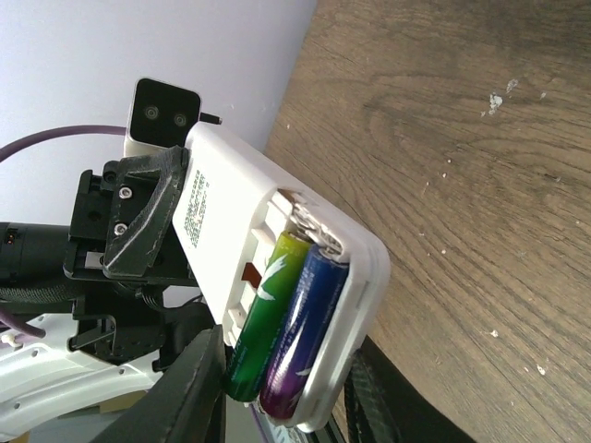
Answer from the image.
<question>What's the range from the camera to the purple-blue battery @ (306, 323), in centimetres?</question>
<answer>7.7</answer>
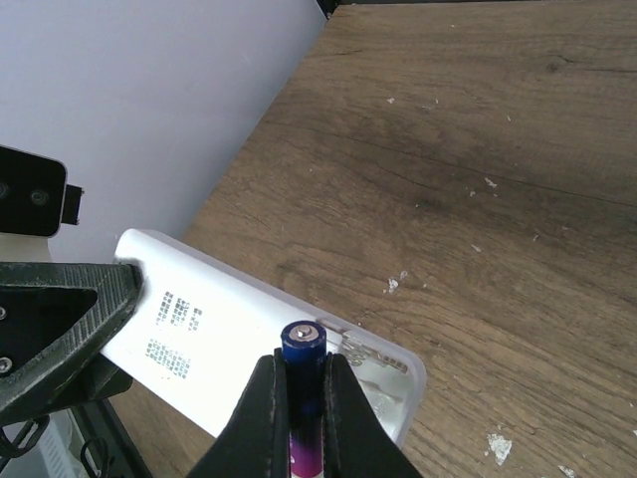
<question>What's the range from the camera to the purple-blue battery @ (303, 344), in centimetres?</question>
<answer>8.4</answer>
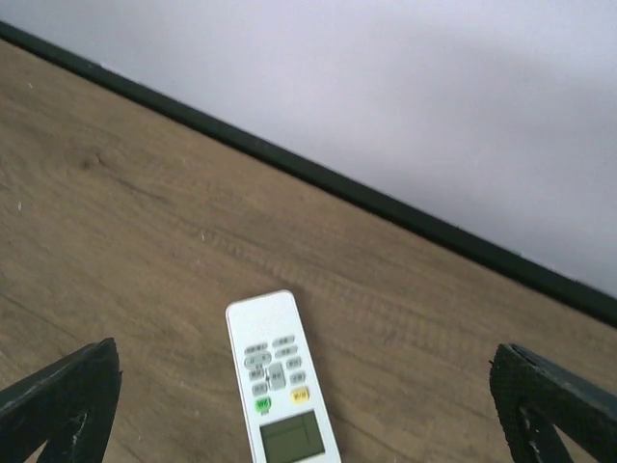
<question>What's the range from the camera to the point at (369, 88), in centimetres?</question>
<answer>30.3</answer>
